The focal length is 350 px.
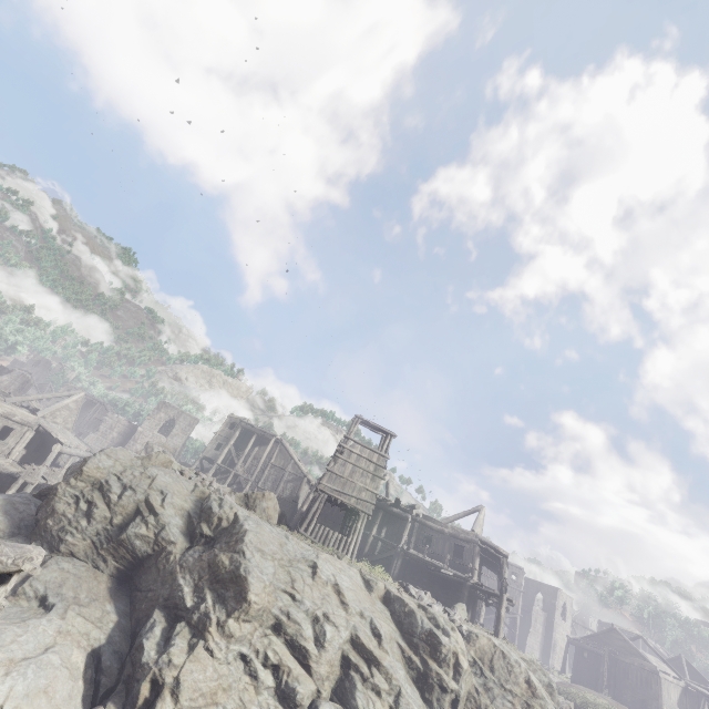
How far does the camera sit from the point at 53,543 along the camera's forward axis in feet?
41.7

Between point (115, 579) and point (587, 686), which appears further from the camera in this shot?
point (587, 686)

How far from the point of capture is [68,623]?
10633 mm

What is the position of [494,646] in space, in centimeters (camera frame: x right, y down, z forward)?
(637, 1328, 1612)

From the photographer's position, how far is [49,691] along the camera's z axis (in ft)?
28.6

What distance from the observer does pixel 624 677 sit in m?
42.2

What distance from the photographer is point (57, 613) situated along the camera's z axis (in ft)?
35.2

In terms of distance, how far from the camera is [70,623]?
1067 centimetres

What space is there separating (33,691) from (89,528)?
5.36 meters

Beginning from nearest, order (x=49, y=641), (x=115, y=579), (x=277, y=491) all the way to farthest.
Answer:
(x=49, y=641), (x=115, y=579), (x=277, y=491)

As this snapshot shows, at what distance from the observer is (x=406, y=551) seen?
25.3m

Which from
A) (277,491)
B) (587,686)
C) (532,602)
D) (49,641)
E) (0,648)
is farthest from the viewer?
(532,602)

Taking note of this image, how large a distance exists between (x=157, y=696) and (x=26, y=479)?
20.8 meters

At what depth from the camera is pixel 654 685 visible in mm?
39812

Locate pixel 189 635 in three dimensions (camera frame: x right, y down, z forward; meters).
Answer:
(-4.88, 8.34, 10.52)

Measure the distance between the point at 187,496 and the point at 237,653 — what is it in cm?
649

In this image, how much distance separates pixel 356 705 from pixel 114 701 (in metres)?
6.96

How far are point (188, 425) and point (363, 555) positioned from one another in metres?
36.0

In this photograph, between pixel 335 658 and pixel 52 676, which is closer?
pixel 52 676

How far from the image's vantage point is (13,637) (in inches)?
361

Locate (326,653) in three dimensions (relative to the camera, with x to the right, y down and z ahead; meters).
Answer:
(-0.93, 9.84, 11.69)

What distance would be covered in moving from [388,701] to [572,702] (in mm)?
30702

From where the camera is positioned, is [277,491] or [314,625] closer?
[314,625]
